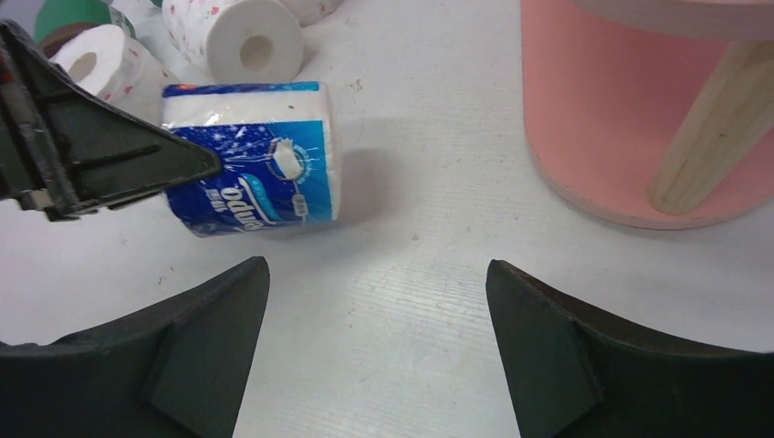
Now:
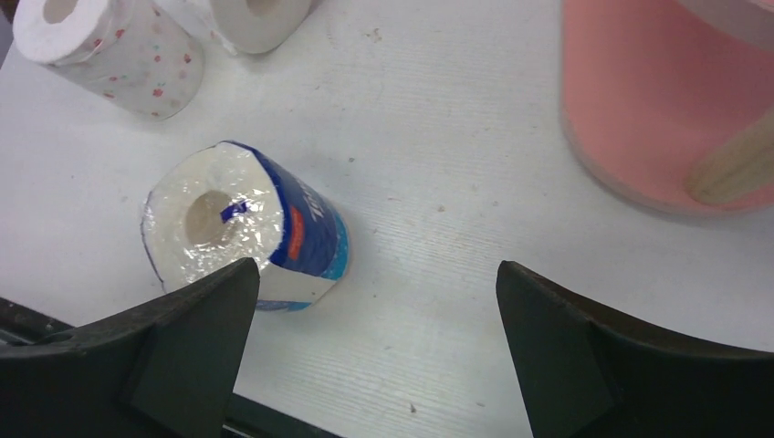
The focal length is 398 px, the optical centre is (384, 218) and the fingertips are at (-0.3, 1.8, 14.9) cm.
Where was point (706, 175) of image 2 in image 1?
[660, 182]
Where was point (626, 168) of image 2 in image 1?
[587, 184]
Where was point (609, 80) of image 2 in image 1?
[564, 105]
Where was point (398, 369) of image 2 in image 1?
[372, 402]
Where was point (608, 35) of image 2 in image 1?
[561, 66]
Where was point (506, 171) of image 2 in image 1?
[477, 198]
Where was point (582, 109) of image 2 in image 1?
[542, 132]
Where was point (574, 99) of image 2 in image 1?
[534, 125]
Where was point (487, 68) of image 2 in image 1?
[458, 107]
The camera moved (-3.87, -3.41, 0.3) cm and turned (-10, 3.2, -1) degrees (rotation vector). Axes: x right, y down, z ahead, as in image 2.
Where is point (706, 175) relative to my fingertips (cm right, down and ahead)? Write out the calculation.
In image 1: (660, 182)
Lens distortion: small
Without the rotation = (660, 182) rotated by (10, -3.2, 1) degrees = (637, 117)
Parallax in x = 637 − 706 = -69 px
Pixels from centre = 637 − 384 = 253 px
Depth = (focal length × move right − pixels from centre × move ahead) ÷ parallax = (398 × (-3.87) − 253 × 0.3) ÷ (-69) = (-1540.26 − 75.9) ÷ (-69) = -1616.16 ÷ (-69) = 23.4 cm
Right of the camera ≈ 19.2 cm
Down from the camera ≈ -2.6 cm
Offset = (right, down, depth) − fingertips = (19.2, -2.6, 23.4) − (-0.3, 1.8, 14.9) = (19.5, -4.4, 8.5) cm
Would closing now pinch that exact spot? no
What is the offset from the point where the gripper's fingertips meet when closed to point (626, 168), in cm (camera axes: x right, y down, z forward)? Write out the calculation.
In image 1: (587, 184)
Lens distortion: small
Without the rotation = (587, 184) rotated by (10, -3.2, 1) degrees = (566, 118)
Parallax in x = 566 − 626 = -60 px
Pixels from centre = 566 − 384 = 182 px
Depth = (focal length × move right − pixels from centre × move ahead) ÷ parallax = (398 × (-3.87) − 182 × 0.3) ÷ (-60) = (-1540.26 − 54.6) ÷ (-60) = -1594.86 ÷ (-60) = 26.6 cm
Right of the camera ≈ 16.5 cm
Down from the camera ≈ -3.4 cm
Offset = (right, down, depth) − fingertips = (16.5, -3.4, 26.6) − (-0.3, 1.8, 14.9) = (16.8, -5.2, 11.7) cm
Would closing now pinch that exact spot? no
